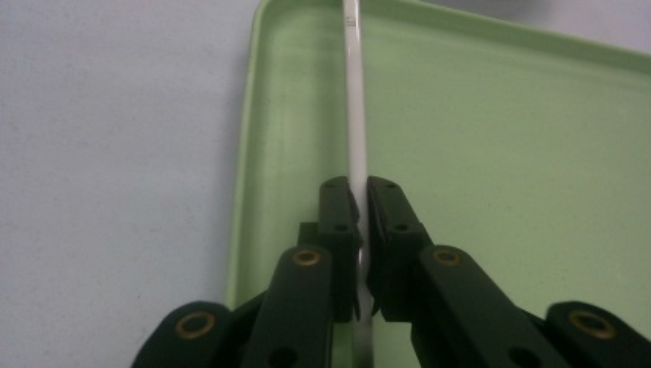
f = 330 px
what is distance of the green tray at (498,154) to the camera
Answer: 5.7in
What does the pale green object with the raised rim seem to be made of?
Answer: It seems to be made of smooth plastic.
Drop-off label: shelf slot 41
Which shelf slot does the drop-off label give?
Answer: The label gives shelf slot 41.
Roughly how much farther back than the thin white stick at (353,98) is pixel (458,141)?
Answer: 1.1in
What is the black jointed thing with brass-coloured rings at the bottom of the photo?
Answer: It is a gripper with two jaws.
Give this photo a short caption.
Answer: Robot gripper at work over a table
